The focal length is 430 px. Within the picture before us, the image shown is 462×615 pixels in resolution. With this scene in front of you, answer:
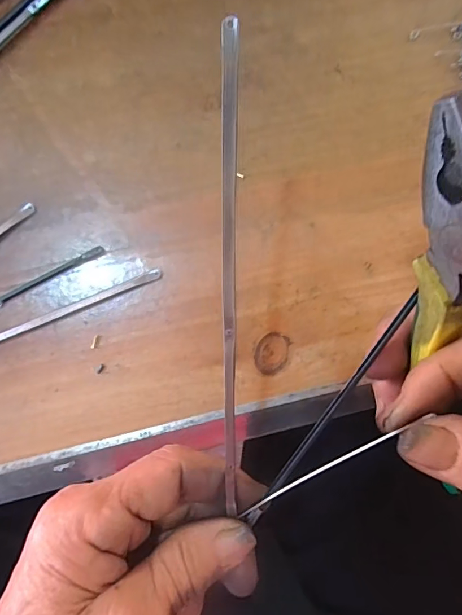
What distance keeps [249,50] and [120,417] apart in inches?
7.60

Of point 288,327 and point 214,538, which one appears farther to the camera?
point 288,327

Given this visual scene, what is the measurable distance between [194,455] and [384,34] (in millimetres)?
222

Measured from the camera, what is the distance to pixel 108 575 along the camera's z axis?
0.476 feet

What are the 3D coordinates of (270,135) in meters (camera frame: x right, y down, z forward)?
(0.020, -0.085, 0.215)

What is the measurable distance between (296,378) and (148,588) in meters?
0.11

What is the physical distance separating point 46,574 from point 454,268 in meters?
0.16

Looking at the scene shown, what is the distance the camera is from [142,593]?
14.5cm

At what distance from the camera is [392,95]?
0.709ft

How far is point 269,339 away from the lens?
212 mm

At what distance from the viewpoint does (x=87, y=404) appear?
0.21 m

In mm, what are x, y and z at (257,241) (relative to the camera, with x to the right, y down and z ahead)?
(13, -32, 212)

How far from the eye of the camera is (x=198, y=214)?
0.691 feet

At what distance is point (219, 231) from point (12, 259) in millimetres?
101

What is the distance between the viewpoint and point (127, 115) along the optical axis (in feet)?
0.69

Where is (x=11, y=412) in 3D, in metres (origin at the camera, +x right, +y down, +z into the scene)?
(-0.104, 0.050, 0.205)

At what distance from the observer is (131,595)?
0.470 feet

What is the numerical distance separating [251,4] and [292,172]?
88mm

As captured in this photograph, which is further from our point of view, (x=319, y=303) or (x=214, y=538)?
(x=319, y=303)

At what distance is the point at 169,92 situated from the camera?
21.1 cm
